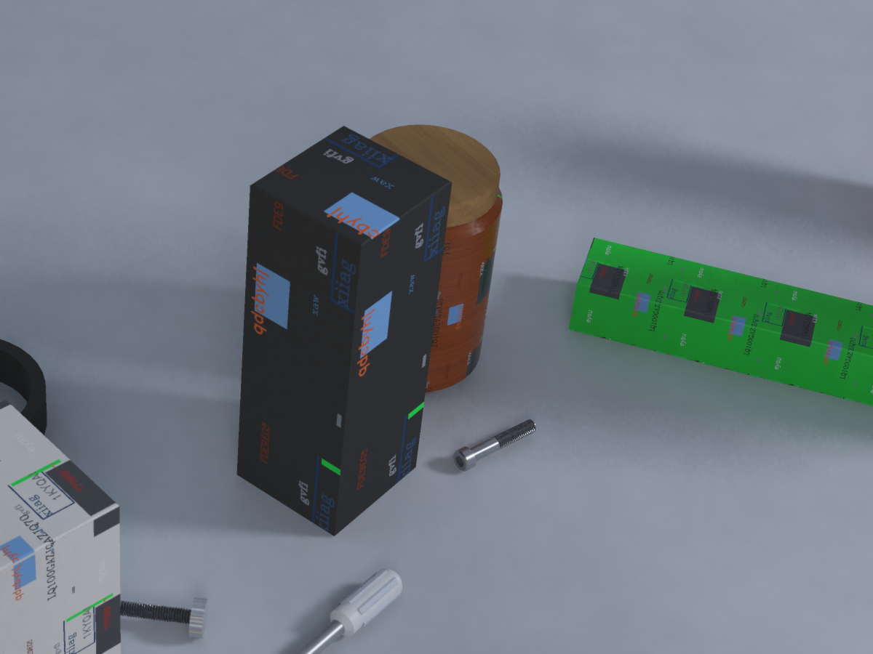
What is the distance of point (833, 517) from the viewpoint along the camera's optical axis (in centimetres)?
105.9

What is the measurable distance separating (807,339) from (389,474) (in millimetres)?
260

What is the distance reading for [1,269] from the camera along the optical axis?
115.0cm

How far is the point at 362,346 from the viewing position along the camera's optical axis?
0.94 metres

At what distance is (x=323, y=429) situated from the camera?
38.30 inches

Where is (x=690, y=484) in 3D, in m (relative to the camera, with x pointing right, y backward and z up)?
(0.138, -1.068, -0.086)

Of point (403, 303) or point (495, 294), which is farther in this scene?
point (495, 294)

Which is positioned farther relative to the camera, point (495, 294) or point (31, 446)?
point (495, 294)

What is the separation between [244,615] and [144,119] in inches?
17.01

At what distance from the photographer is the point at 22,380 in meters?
1.06

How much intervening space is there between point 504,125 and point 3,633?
60.1 centimetres

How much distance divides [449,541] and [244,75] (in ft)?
1.46

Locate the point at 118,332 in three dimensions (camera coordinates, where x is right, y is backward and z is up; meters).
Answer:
(-0.181, -1.118, -0.003)

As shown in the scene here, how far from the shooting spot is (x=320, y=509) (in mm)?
1007

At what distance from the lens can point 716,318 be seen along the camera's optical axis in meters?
1.12

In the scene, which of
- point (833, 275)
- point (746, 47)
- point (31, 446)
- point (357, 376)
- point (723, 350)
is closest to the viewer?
point (31, 446)

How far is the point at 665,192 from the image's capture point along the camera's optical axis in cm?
127.6
